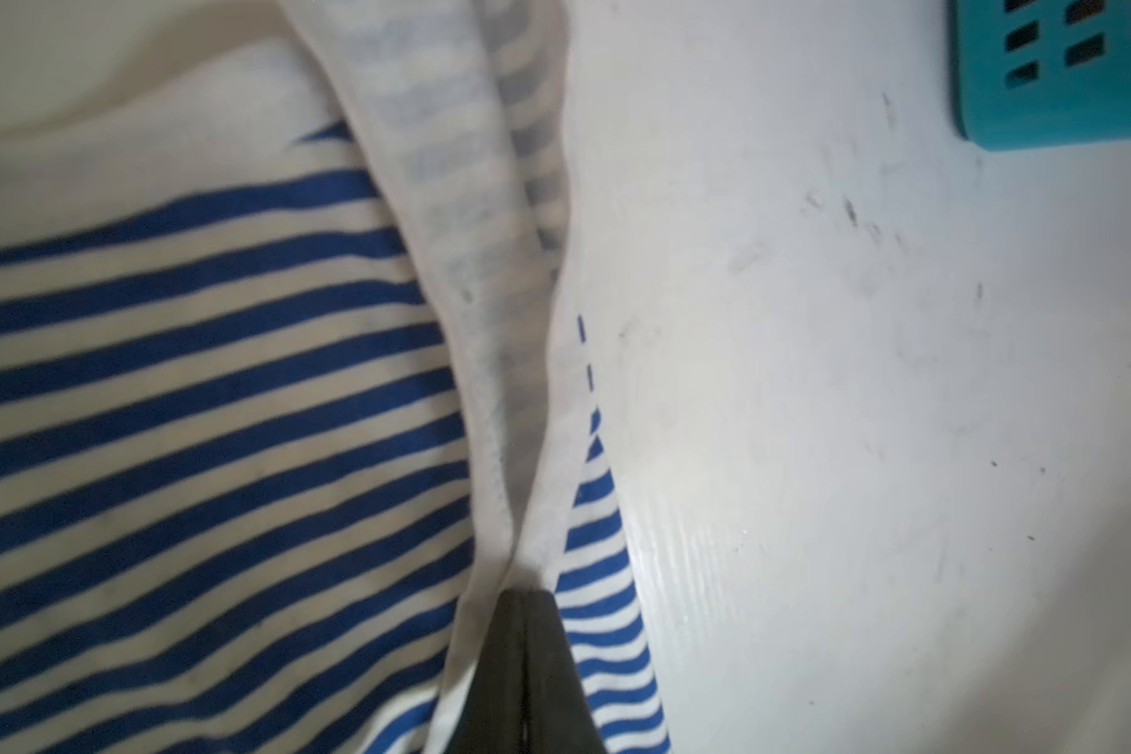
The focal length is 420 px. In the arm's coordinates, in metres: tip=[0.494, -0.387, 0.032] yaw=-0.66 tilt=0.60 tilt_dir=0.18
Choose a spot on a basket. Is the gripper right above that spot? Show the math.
Basket: pixel (1011, 71)
Going straight down, the gripper lands at: (511, 605)
Error right in the picture ≈ 0.170 m
Error up in the picture ≈ 0.145 m
Picture right, in the arm's axes = (cos(yaw), sin(yaw)) = (cos(-0.66), sin(-0.66)) = (0.790, -0.613)
Picture up, in the arm's axes = (-sin(yaw), cos(yaw)) = (0.613, 0.790)
Move = error right × picture right + error up × picture up = 0.170 × (0.790, -0.613) + 0.145 × (0.613, 0.790) = (0.223, 0.010) m
Goal = tip + move = (0.494, -0.387) + (0.223, 0.010) = (0.717, -0.377) m
Distance to move = √(0.223² + 0.010²) = 0.223 m
Lined up (within 0.02 m)? 0.223 ≥ 0.02, so no
